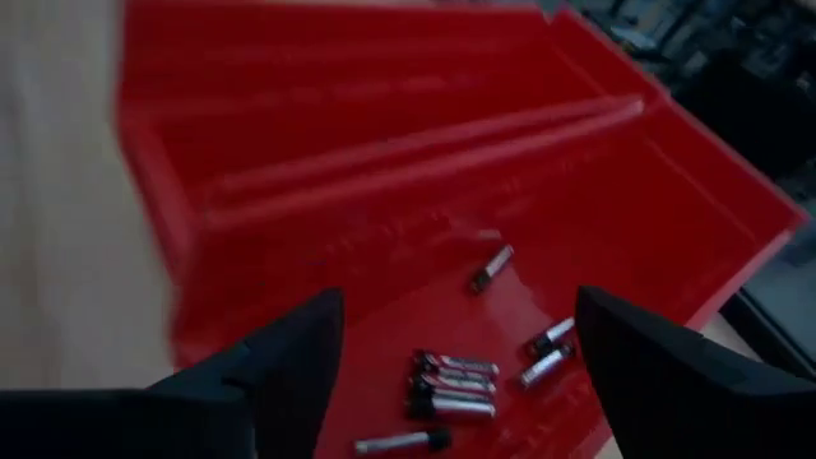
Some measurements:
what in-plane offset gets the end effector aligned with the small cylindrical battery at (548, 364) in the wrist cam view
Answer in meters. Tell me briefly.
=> The move is 0.062 meters right and 0.087 meters down.
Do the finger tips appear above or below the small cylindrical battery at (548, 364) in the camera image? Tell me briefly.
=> The finger tips appear above the small cylindrical battery at (548, 364) in the camera image.
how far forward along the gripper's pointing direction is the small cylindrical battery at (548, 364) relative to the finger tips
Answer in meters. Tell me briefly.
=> About 0.086 meters along the axis.
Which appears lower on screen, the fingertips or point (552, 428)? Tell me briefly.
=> In the picture, point (552, 428) appears lower than the fingertips.
